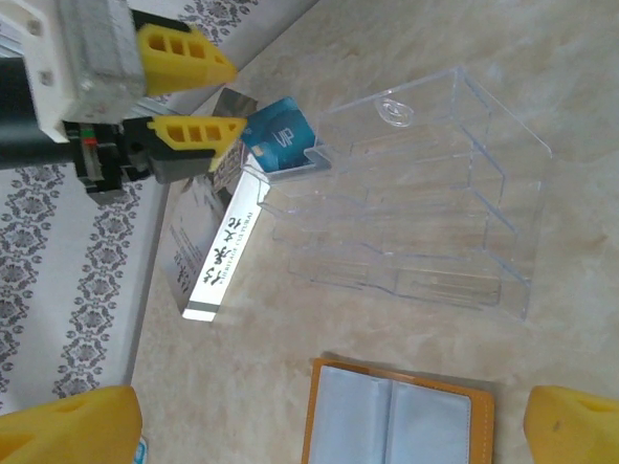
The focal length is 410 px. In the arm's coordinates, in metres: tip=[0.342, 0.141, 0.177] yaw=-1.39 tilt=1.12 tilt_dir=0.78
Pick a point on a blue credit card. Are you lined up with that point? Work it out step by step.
Blue credit card: pixel (279, 133)
Spot straight below the gripper: (598, 412)
Error right in the picture ≈ -0.129 m
Error up in the picture ≈ 0.186 m
Picture right, in the arm's axes = (cos(yaw), sin(yaw)) = (cos(-1.39), sin(-1.39)) = (0.180, -0.984)
Picture up, in the arm's axes = (-sin(yaw), cos(yaw)) = (0.984, 0.180)
Move = error right × picture right + error up × picture up = -0.129 × (0.180, -0.984) + 0.186 × (0.984, 0.180) = (0.160, 0.160) m
Goal = tip + move = (0.342, 0.141) + (0.160, 0.160) = (0.502, 0.301) m
Length of the move = √(0.160² + 0.160²) = 0.226 m
Lined up (within 0.02 m)? 0.226 ≥ 0.02, so no
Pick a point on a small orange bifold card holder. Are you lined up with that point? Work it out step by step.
Small orange bifold card holder: pixel (392, 436)
Spot straight below the gripper: (598, 412)
Error right in the picture ≈ -0.121 m
Error up in the picture ≈ -0.011 m
Picture right, in the arm's axes = (cos(yaw), sin(yaw)) = (cos(-1.39), sin(-1.39)) = (0.180, -0.984)
Picture up, in the arm's axes = (-sin(yaw), cos(yaw)) = (0.984, 0.180)
Move = error right × picture right + error up × picture up = -0.121 × (0.180, -0.984) + (-0.011) × (0.984, 0.180) = (-0.033, 0.117) m
Goal = tip + move = (0.342, 0.141) + (-0.033, 0.117) = (0.309, 0.258) m
Length of the move = √((-0.033)² + 0.117²) = 0.122 m
Lined up (within 0.02 m)? 0.122 ≥ 0.02, so no
